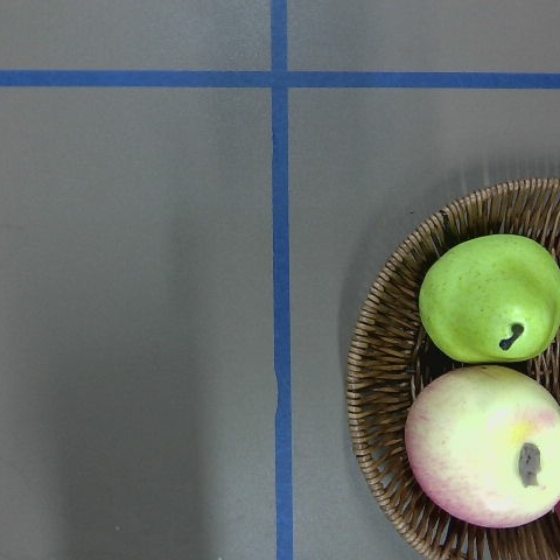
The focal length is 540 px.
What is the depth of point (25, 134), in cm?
32.7
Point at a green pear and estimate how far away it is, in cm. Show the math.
Position in the image: (492, 292)
Edge pixels: (492, 235), (492, 361)
Size in pixels = 361 - 235 = 126 px
Physical size ≈ 6.7 cm
Distance = focal length · physical size / size in pixels = 540 · 6.7 / 126 = 28.7 cm
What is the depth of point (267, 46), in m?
0.338
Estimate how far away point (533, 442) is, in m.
0.262
